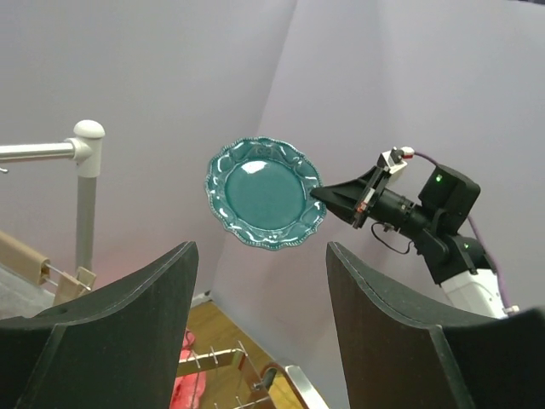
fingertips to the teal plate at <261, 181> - 17 in
